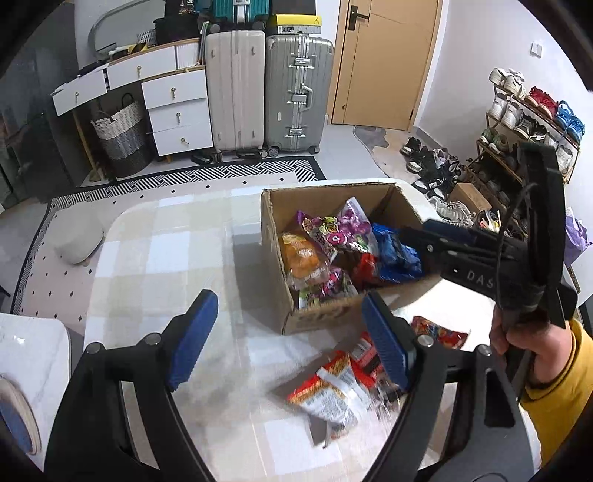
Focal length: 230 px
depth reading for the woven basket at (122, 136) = 47 in.
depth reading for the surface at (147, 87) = 39 in.
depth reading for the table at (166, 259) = 15 in.
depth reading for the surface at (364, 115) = 86 in.
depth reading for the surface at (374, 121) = 89 in.
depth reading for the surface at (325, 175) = 61 in.
